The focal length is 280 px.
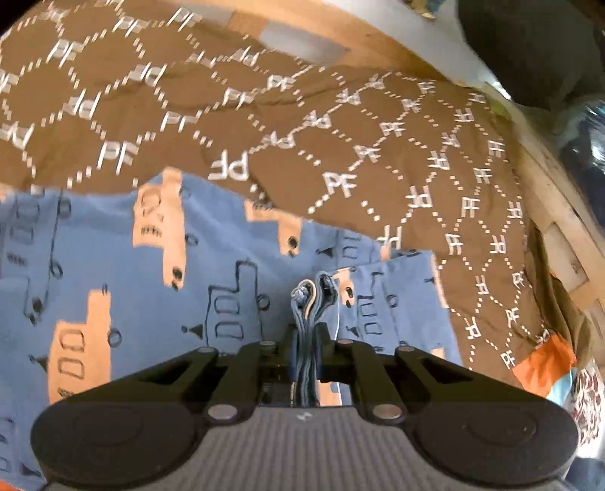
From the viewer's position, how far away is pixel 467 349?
248mm

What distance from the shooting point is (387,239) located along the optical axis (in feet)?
0.840

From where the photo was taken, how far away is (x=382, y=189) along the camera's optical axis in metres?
0.269

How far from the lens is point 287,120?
0.273m

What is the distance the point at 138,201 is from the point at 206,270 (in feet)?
0.234

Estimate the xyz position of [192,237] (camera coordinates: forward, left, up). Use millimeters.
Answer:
(170, 73, 16)

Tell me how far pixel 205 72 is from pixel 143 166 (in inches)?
5.61

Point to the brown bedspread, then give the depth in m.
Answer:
(377,159), 0.289 m

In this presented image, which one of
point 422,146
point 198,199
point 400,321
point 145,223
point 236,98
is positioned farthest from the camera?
point 422,146

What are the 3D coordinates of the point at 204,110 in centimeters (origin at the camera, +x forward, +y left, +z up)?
(22.7, 9.6, 14.4)

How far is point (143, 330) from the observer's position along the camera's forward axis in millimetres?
128

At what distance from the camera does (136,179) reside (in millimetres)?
173

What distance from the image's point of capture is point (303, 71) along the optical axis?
30.6 cm

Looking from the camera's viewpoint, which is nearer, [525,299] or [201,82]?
[201,82]

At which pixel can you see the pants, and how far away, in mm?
(113, 264), 139 mm

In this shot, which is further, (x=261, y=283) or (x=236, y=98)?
(x=236, y=98)

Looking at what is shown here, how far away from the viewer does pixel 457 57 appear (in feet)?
1.483

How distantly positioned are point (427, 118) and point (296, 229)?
0.976 ft

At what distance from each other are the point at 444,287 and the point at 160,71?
1.221 feet
